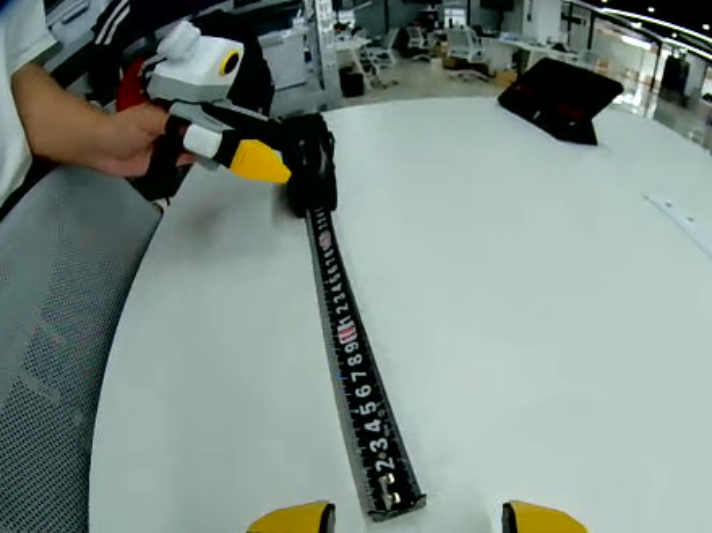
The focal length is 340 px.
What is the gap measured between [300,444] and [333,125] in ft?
1.710

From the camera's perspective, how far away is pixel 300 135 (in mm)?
287

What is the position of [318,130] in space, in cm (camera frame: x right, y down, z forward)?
(-3.7, -12.2, 29.0)

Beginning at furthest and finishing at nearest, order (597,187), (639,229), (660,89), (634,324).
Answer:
(660,89) > (597,187) > (639,229) > (634,324)

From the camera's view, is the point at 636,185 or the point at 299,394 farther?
the point at 636,185

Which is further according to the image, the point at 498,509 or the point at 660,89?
the point at 660,89

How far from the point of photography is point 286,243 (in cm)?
28.0

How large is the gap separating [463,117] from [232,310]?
1.469ft

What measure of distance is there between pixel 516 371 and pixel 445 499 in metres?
0.079

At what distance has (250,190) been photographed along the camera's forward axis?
14.70 inches

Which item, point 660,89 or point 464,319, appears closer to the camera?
point 464,319

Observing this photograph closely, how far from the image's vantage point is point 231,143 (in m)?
0.231

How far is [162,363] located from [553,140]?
0.510m

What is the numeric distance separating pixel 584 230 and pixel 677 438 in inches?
7.20

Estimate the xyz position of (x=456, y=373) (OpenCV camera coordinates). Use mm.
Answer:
(52, 56, 168)

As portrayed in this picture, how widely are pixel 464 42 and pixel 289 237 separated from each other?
15.582ft

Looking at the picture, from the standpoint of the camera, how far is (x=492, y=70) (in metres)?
3.580

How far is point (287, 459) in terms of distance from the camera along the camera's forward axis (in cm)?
14.8

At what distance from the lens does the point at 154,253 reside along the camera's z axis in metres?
0.325

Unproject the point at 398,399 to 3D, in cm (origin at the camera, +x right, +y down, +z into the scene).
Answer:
(2.0, 6.7, 16.3)

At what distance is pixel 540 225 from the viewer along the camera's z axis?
0.818 ft

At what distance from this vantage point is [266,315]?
0.731ft

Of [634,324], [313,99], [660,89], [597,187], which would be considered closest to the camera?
[634,324]
